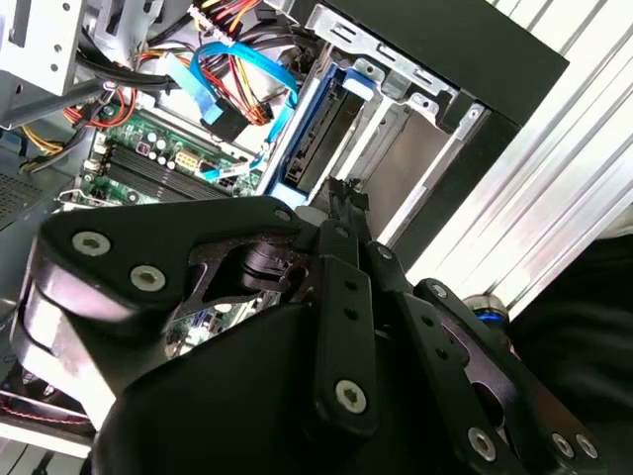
Between the point at (286, 339) and the point at (410, 143), the one lying at greater depth is the point at (410, 143).
With the point at (543, 155) set to zero depth, the point at (17, 456) sits at 108 centimetres.
The depth at the point at (487, 430) is 7 centimetres.
The point at (487, 430) lies at a distance from the point at (543, 155) of about 39 centimetres.
The camera's distance to the point at (225, 140) comes out to 17 centimetres.
The point at (546, 332) has a depth from the camera of 51 centimetres.
The vector from the point at (225, 140) to the point at (286, 339) has a length of 11 centimetres.
